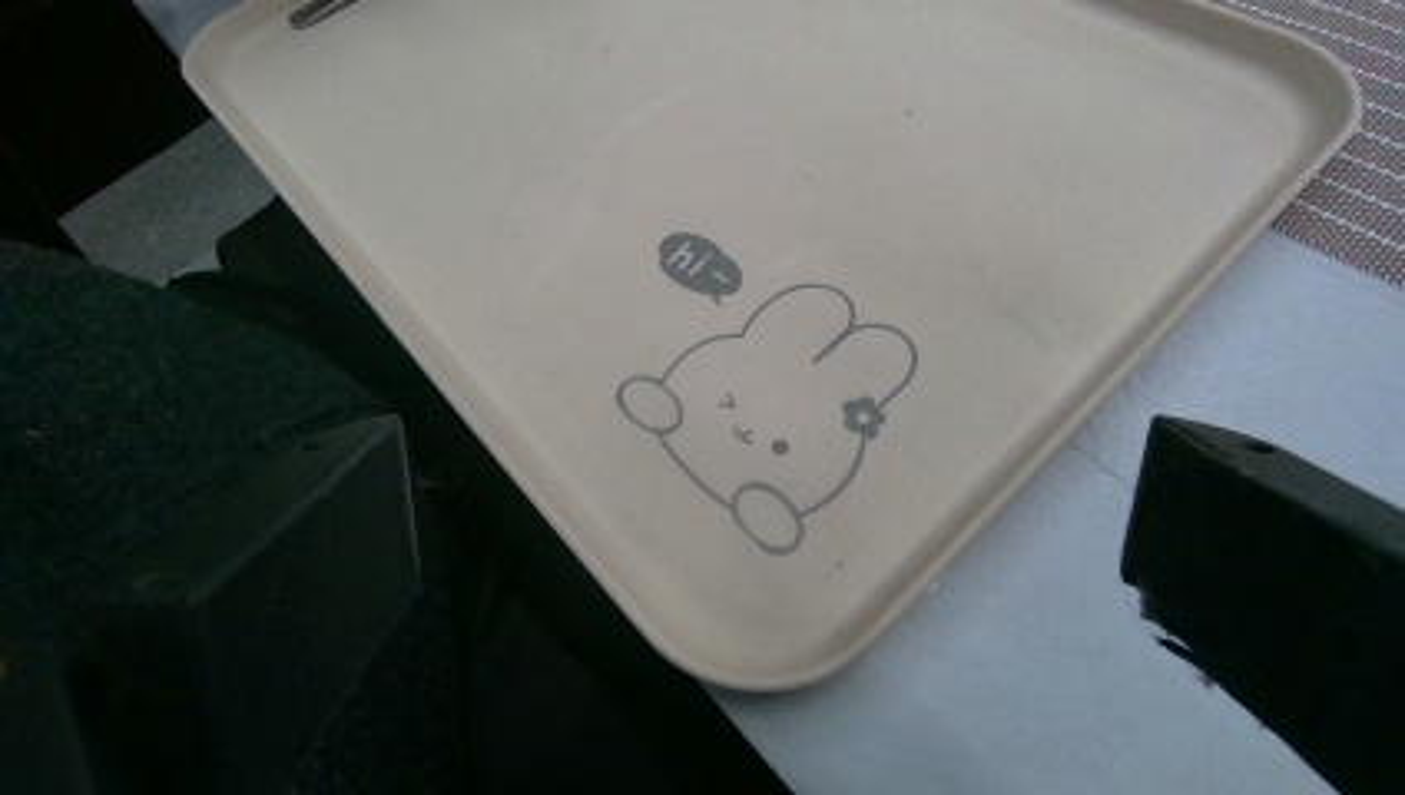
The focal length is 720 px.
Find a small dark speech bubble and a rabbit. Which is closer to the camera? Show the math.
Small dark speech bubble: pixel (697, 263), depth: about 22.7 cm
Rabbit: pixel (763, 412), depth: about 19.8 cm
Compare the depths: 19.8 < 22.7
Answer: rabbit
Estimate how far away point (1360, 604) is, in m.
0.065
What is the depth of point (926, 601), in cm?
16.9
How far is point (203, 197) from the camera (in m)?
1.239
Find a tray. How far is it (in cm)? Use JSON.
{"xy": [498, 200], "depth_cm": 25.4}
